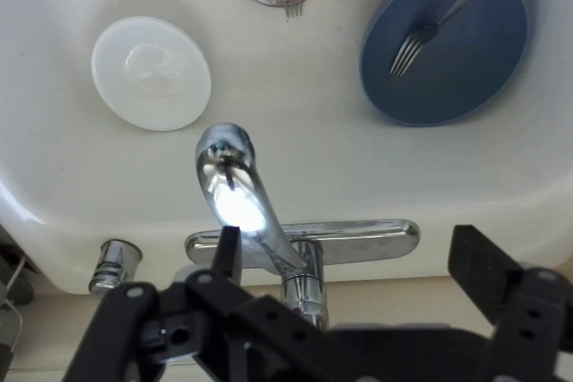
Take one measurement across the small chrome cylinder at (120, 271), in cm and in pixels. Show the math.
True size ≈ 4.0 cm
Opposite edges: (97, 264), (134, 276)
Apparent size = √((134 − 97)² + (276 − 264)²) = 39 px
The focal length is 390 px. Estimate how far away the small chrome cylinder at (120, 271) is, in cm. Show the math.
Distance from the camera = focal length × true size / apparent size = 390 × 4.0 / 39 = 40.0 cm
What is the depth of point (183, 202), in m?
0.425
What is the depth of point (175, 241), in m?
0.429
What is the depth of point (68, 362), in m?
0.458
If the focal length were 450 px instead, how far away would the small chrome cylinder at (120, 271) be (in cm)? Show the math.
Distance from the camera = focal length × true size / apparent size = 450 × 4.0 / 39 = 46.2 cm
